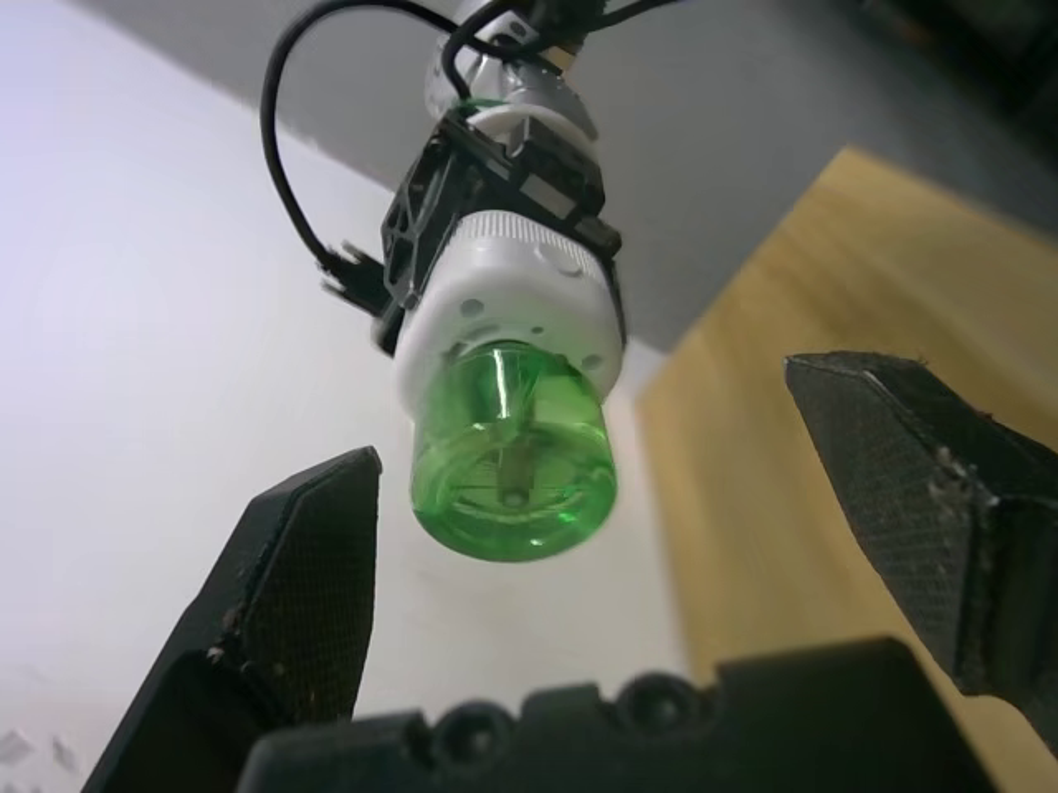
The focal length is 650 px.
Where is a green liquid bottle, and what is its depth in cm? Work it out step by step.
Pixel: (513, 474)
Edge pixels: (514, 342), (514, 560)
Size in pixels = 560 - 342 = 218 px
Actual size: about 4.9 cm
Depth = focal length * actual size / size in pixels = 650 * 4.9 / 218 = 14.6 cm
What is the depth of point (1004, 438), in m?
0.069
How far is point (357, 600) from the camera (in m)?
0.090
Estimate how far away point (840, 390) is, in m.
0.088
